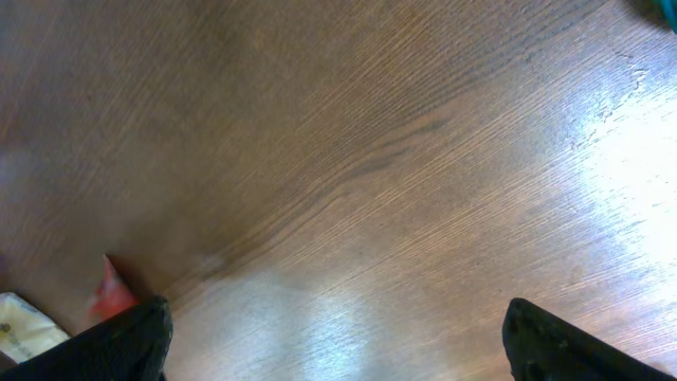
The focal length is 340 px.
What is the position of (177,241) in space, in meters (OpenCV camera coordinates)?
(-0.172, 0.057, 0.372)

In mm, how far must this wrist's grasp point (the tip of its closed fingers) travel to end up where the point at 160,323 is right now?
46

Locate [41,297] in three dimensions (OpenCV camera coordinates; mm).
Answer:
(-410, 152, 475)

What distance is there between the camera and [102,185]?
36.2 centimetres

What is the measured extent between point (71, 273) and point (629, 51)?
605mm

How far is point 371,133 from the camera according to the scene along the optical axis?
0.903 ft

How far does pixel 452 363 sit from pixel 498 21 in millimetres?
324

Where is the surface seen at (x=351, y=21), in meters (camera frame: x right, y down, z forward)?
(0.012, -0.120, 0.244)

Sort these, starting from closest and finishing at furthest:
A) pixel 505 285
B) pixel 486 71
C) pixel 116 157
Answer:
pixel 486 71 < pixel 505 285 < pixel 116 157

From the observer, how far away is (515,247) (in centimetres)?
28.9

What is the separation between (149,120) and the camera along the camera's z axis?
1.034 ft

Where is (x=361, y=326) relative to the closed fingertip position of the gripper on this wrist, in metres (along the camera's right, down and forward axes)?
(0.028, 0.112, 0.271)

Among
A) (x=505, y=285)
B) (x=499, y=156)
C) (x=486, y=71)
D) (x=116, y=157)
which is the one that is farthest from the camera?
(x=116, y=157)

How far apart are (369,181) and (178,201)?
19.8cm

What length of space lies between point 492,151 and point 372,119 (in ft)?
0.310

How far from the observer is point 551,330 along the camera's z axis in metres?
0.075

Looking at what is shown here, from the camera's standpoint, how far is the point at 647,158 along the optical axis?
0.240m

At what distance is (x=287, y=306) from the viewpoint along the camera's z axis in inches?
14.82

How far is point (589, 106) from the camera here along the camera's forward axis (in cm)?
23.4

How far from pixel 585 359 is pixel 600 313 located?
30.8 cm

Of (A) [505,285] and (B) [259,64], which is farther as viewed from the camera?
(A) [505,285]

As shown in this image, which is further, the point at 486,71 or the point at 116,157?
the point at 116,157

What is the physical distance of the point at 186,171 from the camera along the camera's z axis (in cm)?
33.0

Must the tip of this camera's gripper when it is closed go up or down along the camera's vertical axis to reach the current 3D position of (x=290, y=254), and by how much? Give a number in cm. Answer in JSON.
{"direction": "down", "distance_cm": 3.1}

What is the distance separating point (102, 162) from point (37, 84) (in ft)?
0.294

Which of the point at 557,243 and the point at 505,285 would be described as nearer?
the point at 557,243

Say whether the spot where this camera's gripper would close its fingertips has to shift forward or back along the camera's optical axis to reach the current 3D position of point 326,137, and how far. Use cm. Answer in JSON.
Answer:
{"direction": "forward", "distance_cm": 19.0}
